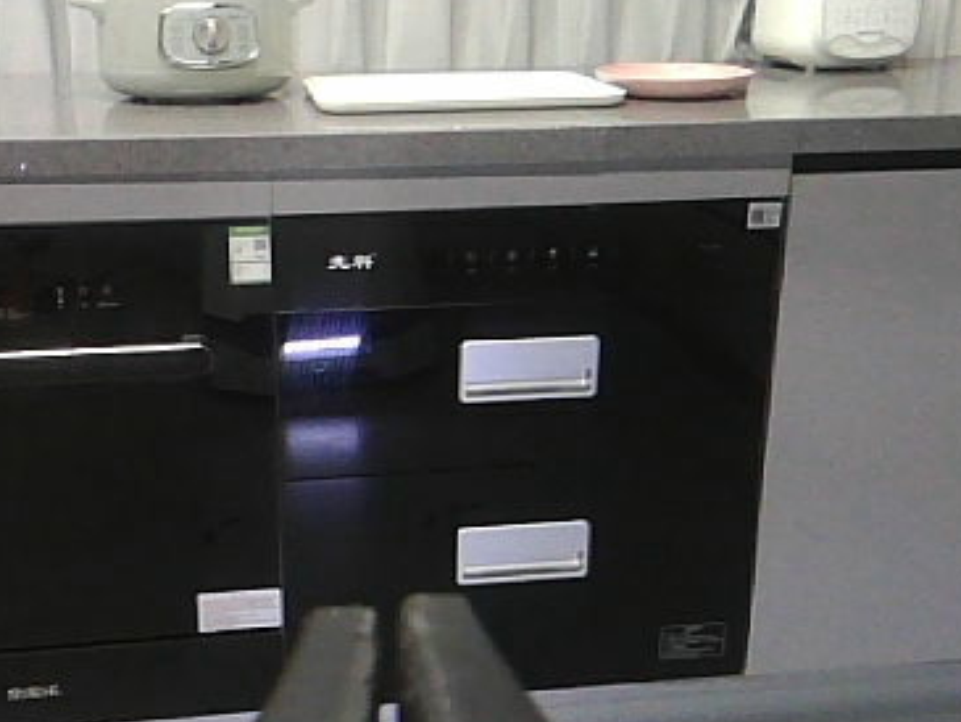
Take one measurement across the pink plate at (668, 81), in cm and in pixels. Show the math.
Real span ≈ 17.9 cm
Edge pixels: (601, 81), (749, 81)
Span in pixels = 749 − 601 = 148 px
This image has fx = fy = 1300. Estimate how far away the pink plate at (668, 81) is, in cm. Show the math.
Distance = focal length × real span ÷ span in pixels = 1300 × 17.9 ÷ 148 = 157.2 cm
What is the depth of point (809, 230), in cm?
150.4
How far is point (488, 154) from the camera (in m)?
1.41
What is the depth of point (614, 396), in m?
1.54
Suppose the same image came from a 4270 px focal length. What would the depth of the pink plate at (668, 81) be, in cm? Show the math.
Distance = focal length × real span ÷ span in pixels = 4270 × 17.9 ÷ 148 = 516.4 cm
